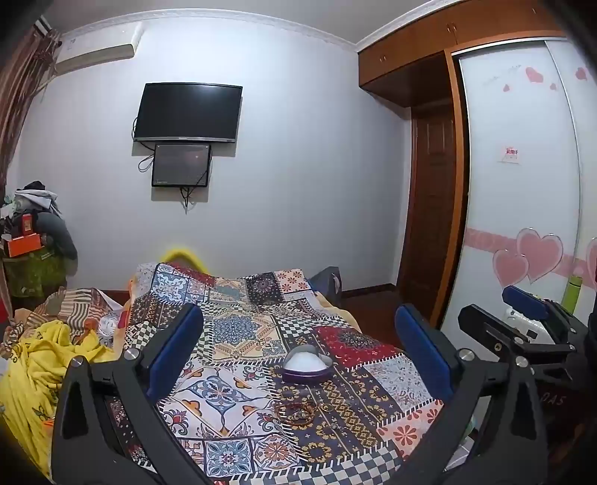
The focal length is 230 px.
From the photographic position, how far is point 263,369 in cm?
42.3

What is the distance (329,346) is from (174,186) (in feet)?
4.44

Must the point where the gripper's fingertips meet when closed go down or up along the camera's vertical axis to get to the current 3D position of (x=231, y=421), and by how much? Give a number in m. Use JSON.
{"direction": "down", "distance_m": 0.231}

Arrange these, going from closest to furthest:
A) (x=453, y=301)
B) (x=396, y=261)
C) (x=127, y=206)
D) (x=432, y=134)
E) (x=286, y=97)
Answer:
(x=453, y=301), (x=127, y=206), (x=286, y=97), (x=432, y=134), (x=396, y=261)

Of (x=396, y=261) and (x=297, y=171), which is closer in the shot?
(x=297, y=171)

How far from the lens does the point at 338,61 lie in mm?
1628

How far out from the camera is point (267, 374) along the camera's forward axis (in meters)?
0.41

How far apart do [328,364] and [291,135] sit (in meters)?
1.61

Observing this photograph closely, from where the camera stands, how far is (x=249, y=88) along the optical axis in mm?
1415

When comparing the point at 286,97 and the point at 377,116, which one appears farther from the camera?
the point at 377,116

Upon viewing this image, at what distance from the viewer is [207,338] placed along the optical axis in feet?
1.63

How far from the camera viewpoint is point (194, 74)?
4.005 feet

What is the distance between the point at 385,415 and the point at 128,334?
2.199 ft

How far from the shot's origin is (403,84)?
1504 mm

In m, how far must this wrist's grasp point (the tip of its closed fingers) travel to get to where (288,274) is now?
0.93

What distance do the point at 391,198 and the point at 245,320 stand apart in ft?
6.60

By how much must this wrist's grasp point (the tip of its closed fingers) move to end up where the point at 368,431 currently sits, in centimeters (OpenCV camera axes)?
(10.6, 25.7, 11.8)

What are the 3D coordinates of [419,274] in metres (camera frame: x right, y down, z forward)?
(1.177, 0.331, 2.020)

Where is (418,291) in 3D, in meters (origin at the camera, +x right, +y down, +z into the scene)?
(1.178, 0.505, 2.021)

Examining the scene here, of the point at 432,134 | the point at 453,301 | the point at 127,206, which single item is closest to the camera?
the point at 453,301

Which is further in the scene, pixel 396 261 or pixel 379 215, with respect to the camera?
pixel 396 261

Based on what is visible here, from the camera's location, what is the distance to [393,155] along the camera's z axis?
2069 millimetres

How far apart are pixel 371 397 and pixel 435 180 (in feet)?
6.73

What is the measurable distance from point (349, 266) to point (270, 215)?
89.9cm

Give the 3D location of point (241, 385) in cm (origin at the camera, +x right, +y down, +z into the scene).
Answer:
(-11.0, 27.7, 36.8)

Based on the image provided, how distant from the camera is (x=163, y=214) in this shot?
1.38 metres

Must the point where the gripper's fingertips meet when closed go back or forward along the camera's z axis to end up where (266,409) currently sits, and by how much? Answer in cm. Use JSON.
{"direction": "forward", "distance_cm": 17.5}
